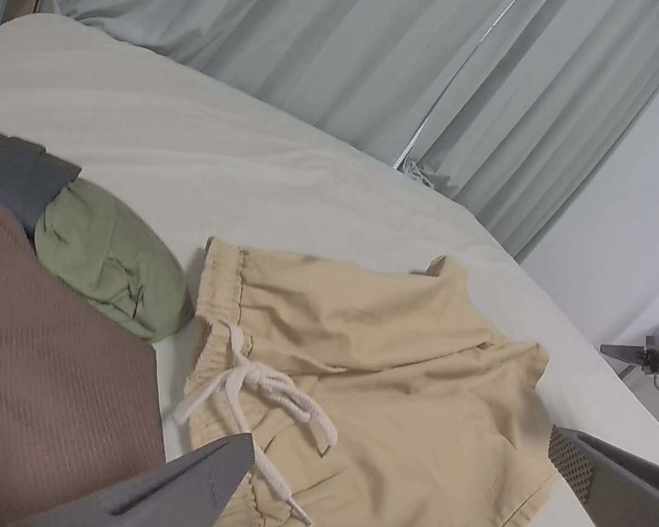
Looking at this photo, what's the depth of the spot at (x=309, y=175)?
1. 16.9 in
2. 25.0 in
2.
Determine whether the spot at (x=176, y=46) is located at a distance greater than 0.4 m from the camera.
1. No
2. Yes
2.
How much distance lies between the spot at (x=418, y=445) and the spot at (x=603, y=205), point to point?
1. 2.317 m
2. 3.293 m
1.
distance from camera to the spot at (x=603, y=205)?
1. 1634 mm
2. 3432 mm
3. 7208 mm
1.
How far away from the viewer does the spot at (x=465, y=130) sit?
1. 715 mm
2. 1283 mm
2.
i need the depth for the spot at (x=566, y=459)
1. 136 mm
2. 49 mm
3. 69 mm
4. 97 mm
3.
